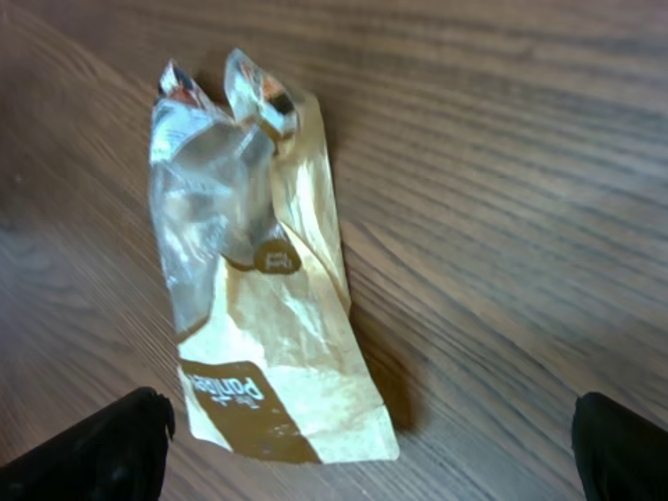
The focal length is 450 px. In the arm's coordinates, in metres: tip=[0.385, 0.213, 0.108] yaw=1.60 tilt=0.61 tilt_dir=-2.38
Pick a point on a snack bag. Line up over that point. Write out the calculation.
Snack bag: pixel (283, 398)
Where the gripper would land: (490, 333)
Gap right in the picture ≈ -0.086 m
Gap up in the picture ≈ -0.032 m
Picture right, in the arm's axes = (cos(yaw), sin(yaw)) = (cos(1.60), sin(1.60)) = (-0.029, 1.000)
Picture up, in the arm's axes = (-sin(yaw), cos(yaw)) = (-1.000, -0.029)
Move = gap right × picture right + gap up × picture up = -0.086 × (-0.029, 1.000) + (-0.032) × (-1.000, -0.029) = (0.034, -0.085) m
Target = tip + move = (0.385, 0.213) + (0.034, -0.085) = (0.419, 0.128) m
Distance to move = √(0.034² + (-0.085)²) = 0.092 m
Lined up to begin with (within 0.02 m)? 0.092 ≥ 0.02, so no
